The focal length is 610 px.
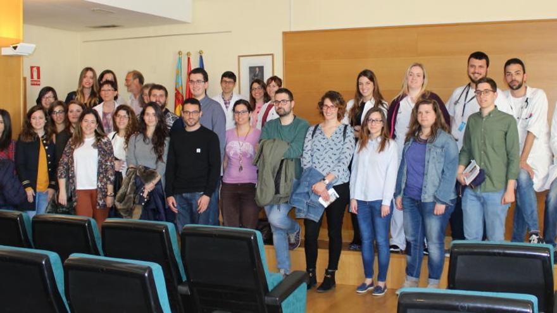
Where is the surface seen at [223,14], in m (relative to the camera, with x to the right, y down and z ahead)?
(-0.74, -1.89, 8.16)

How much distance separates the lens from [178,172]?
520 cm

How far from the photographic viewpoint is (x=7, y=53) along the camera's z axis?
19.7 feet

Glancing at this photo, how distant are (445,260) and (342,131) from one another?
4.68ft

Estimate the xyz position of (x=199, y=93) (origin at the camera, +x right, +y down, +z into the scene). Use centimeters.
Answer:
(-73, -59, 568)

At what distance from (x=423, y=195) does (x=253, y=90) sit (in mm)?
2568

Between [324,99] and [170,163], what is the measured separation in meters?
1.42

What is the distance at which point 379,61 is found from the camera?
729 centimetres

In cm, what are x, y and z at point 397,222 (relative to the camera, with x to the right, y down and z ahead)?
(104, 58, 535)

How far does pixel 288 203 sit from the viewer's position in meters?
5.01

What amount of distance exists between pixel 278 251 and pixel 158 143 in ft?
4.57

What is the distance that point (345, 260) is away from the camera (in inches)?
212

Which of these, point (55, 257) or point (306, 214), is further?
point (306, 214)

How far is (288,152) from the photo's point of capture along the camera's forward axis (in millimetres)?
4953

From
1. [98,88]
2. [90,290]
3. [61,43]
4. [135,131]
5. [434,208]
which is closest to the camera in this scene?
[90,290]

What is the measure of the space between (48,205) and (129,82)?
194 cm

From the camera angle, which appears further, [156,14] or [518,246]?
[156,14]

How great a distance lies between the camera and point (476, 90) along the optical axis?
456 cm

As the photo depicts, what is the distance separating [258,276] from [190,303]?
494mm

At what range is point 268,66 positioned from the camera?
309 inches

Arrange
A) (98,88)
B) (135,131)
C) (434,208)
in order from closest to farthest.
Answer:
1. (434,208)
2. (135,131)
3. (98,88)

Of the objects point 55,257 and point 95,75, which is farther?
point 95,75

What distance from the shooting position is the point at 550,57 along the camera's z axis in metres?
6.52
